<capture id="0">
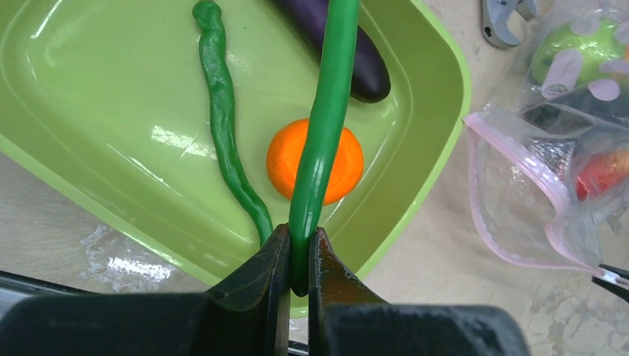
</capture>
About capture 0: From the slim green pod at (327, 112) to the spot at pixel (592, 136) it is 0.292 metres.
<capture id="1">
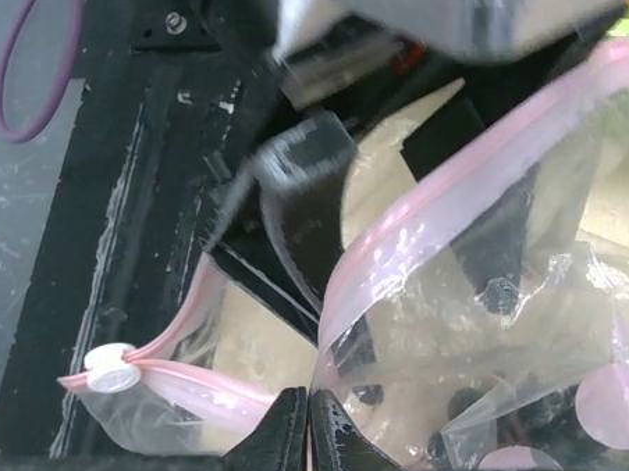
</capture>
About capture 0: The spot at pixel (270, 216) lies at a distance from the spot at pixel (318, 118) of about 0.185 metres.
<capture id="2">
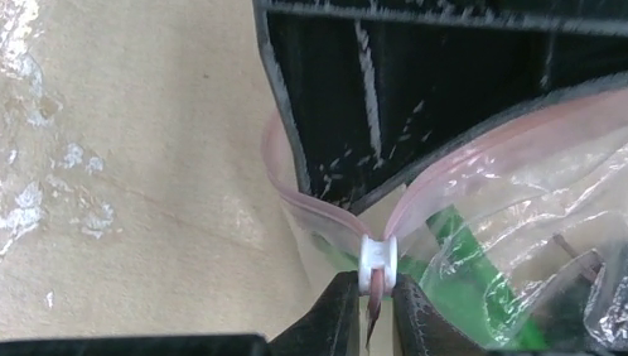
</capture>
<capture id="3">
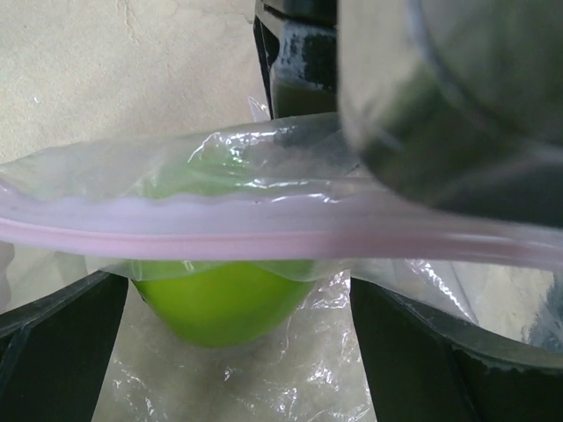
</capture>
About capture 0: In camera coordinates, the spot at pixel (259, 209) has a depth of 0.290 metres.
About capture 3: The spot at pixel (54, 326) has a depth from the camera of 0.091 metres.
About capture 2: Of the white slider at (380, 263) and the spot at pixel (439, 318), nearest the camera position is the spot at pixel (439, 318).
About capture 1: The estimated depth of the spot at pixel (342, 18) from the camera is 0.133 metres.
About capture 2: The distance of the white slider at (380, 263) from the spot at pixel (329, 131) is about 0.037 metres.
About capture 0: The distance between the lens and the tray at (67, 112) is 0.263 metres.
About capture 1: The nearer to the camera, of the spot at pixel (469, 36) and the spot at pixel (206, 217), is the spot at pixel (469, 36).
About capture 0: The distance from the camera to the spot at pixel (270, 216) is 0.308 metres.
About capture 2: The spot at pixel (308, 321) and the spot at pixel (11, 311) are 0.148 metres apart.
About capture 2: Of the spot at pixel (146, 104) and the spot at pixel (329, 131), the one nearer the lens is the spot at pixel (329, 131).
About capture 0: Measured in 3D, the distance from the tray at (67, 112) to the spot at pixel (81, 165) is 0.065 metres.
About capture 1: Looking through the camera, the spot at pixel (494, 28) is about 0.085 metres away.
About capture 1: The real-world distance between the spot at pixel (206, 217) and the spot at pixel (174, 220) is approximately 0.020 metres.
